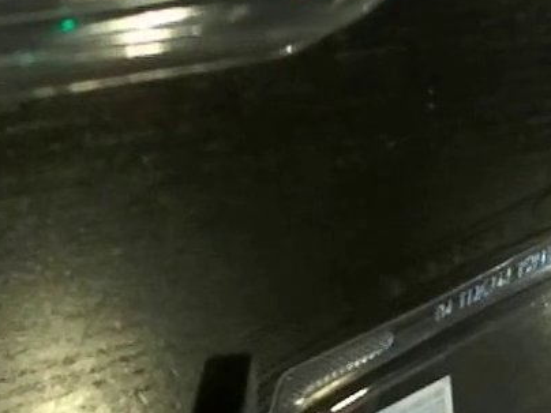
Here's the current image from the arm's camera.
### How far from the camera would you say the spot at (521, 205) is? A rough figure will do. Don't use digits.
Twenty-seven centimetres.

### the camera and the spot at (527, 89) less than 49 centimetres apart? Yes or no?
Yes.

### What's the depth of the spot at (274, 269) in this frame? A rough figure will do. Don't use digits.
Twenty-three centimetres.

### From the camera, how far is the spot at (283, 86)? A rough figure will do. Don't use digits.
Twenty-two centimetres.

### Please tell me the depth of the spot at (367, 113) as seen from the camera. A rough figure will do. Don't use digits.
Twenty-three centimetres.

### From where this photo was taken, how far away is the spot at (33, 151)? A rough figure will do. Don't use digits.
Nineteen centimetres.

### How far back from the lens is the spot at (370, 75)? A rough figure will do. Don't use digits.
Twenty-three centimetres.

